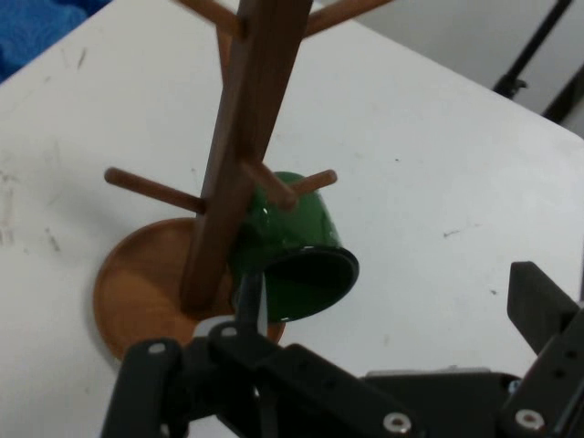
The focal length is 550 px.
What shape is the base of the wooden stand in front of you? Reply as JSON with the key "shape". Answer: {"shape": "round"}
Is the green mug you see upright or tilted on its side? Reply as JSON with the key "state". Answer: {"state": "tilted on its side"}
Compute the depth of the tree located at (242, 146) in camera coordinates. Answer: Approx. 279 mm
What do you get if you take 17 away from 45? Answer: Taking 17 away from 45 leaves 28.
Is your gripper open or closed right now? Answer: My gripper is open.
